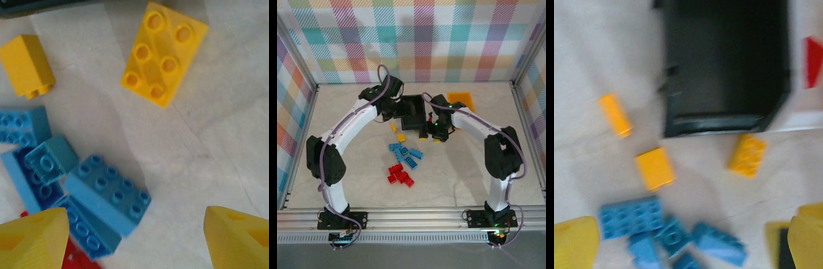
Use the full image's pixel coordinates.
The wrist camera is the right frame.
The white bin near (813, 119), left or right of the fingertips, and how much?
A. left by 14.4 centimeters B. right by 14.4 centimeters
B. right by 14.4 centimeters
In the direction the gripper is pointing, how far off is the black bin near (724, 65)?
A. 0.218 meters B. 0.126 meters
A. 0.218 meters
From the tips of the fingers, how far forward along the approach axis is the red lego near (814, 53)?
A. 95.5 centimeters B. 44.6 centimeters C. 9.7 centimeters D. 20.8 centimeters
D. 20.8 centimeters
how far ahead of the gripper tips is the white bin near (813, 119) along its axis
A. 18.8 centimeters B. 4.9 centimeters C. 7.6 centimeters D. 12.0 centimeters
A. 18.8 centimeters
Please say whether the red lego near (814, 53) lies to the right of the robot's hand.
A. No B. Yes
B. Yes
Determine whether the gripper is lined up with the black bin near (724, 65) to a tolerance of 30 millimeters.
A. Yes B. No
B. No
